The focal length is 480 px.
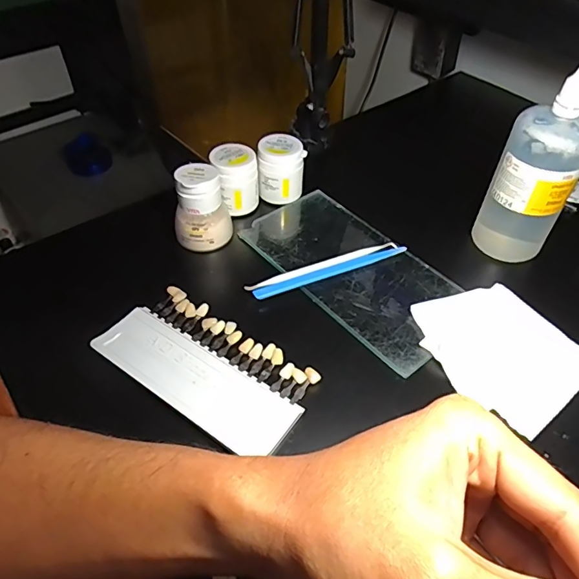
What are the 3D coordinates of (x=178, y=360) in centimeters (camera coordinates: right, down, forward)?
(-7.8, 5.0, 33.4)

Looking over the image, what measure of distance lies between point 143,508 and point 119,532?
1.5cm

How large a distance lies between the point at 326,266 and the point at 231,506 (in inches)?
9.80

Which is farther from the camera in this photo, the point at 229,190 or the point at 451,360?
the point at 229,190

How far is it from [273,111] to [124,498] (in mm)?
620

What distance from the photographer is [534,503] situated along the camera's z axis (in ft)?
0.52

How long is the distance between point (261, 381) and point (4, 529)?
16.7cm

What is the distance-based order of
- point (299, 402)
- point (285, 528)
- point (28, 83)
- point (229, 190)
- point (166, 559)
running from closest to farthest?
1. point (285, 528)
2. point (166, 559)
3. point (299, 402)
4. point (229, 190)
5. point (28, 83)

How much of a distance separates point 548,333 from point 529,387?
0.162 feet

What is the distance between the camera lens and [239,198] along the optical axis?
1.418ft

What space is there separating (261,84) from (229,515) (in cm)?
60.3

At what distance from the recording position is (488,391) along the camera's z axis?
1.080ft

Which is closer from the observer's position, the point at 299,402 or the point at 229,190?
the point at 299,402

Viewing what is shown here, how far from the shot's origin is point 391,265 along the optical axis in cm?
40.4

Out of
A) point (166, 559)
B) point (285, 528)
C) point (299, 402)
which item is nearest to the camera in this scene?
point (285, 528)

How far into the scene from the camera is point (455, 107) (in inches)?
25.87

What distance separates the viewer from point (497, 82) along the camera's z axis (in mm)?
688

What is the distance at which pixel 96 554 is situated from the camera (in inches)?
7.76

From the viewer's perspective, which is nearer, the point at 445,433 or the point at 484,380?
the point at 445,433

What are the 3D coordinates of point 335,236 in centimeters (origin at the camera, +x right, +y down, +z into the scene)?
(4.2, -4.8, 43.2)

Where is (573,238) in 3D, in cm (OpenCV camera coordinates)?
(25.1, -4.5, 42.1)

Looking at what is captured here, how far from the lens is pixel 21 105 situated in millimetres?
931

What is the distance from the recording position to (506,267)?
436mm
